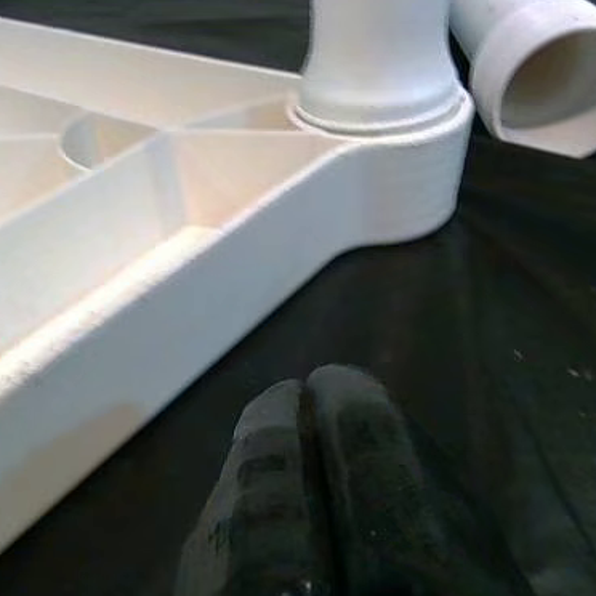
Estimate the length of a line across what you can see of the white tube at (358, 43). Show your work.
Real size ~ 3.5 cm
Edge pixels: (311, 43), (446, 43)
Size in pixels = 446 - 311 = 135 px
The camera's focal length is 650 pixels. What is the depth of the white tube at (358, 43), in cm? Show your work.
Depth = focal length * real size / size in pixels = 650 * 3.5 / 135 = 16.9 cm
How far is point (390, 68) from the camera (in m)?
0.164
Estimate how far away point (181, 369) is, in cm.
14.8
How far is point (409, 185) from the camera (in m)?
0.178
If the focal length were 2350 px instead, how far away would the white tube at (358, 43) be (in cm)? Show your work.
Depth = focal length * real size / size in pixels = 2350 * 3.5 / 135 = 60.9 cm
